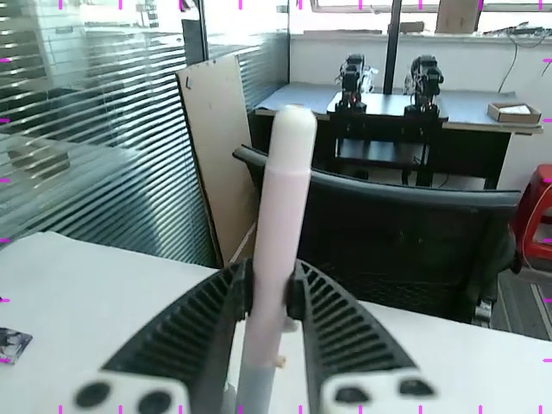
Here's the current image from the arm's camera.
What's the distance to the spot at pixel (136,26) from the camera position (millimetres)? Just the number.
1074

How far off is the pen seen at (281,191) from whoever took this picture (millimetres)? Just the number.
120

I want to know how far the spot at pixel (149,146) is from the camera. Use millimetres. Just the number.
1183

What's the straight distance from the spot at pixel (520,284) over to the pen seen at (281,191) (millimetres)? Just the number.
1998

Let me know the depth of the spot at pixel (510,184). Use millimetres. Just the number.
2129

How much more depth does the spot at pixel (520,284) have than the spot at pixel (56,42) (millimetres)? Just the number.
924

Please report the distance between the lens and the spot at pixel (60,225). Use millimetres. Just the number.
915

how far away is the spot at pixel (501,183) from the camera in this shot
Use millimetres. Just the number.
2139

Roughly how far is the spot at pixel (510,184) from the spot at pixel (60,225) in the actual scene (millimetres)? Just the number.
2141

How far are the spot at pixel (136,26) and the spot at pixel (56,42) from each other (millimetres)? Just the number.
284

